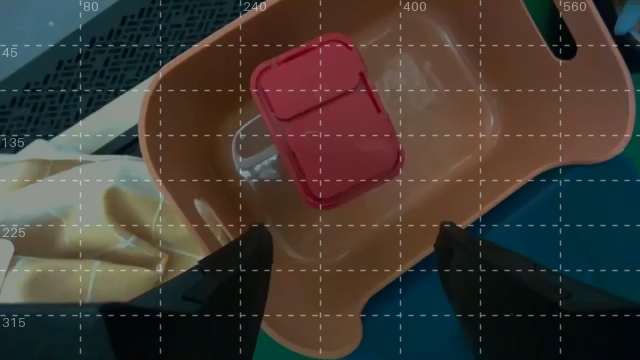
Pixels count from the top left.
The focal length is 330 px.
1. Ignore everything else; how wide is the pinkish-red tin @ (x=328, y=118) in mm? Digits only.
44
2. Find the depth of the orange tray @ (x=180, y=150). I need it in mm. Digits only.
135
